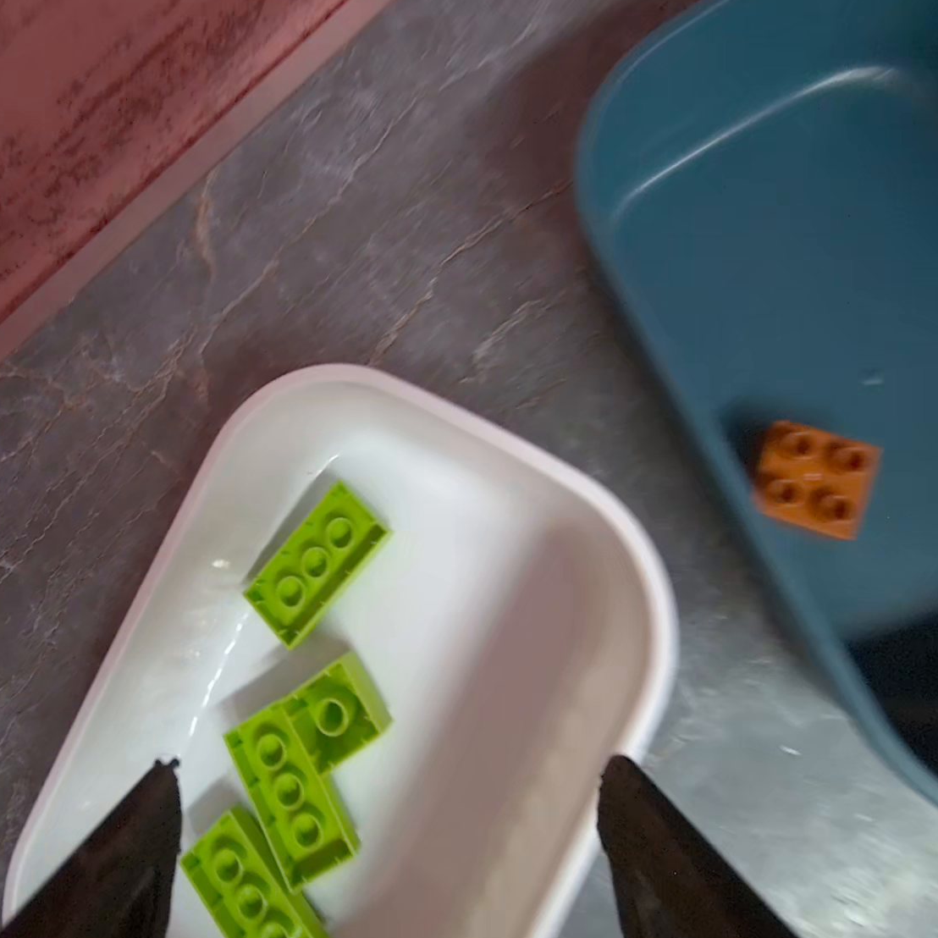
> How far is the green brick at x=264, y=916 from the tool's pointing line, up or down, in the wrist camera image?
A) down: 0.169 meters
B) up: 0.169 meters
A
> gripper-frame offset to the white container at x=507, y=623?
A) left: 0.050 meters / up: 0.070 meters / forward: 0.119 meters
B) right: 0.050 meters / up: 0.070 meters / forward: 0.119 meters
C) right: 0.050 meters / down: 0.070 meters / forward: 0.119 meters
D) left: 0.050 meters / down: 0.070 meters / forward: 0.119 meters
C
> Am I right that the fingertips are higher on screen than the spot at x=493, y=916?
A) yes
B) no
A
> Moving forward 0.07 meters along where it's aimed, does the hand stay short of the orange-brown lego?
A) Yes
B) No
A
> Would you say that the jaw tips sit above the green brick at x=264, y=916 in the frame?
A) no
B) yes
B
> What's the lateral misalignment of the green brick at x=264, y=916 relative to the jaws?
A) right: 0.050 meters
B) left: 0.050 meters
B
